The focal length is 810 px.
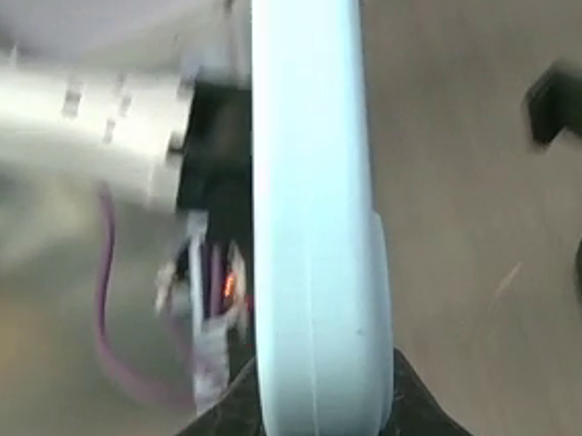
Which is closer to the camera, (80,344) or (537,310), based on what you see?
(537,310)

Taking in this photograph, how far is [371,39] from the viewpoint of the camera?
0.675 meters

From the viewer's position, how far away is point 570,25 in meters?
0.593

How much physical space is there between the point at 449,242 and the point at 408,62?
176 mm

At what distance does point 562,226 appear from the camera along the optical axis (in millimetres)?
508

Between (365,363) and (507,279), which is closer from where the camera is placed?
(365,363)

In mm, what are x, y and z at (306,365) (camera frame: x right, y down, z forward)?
(2, 14, 75)

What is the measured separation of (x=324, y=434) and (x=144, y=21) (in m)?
0.780

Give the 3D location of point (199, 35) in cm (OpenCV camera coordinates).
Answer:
(-8.4, -17.1, 77.3)

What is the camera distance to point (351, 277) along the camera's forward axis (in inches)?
3.02

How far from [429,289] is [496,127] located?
0.135m

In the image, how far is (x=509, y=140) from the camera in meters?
0.562

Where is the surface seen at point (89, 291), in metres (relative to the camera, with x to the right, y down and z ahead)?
(-0.162, 0.060, 0.659)

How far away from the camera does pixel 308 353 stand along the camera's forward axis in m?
0.075

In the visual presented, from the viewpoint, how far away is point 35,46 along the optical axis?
0.823 metres

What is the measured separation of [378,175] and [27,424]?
12.75 inches

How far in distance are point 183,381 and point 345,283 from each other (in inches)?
20.23

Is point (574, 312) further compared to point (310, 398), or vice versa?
point (574, 312)

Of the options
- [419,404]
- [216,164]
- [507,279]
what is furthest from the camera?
[507,279]

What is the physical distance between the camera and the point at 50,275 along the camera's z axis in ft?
2.256

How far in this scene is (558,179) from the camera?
0.529 meters

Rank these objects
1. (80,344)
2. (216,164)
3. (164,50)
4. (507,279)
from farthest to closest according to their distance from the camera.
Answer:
(164,50) > (80,344) > (507,279) > (216,164)
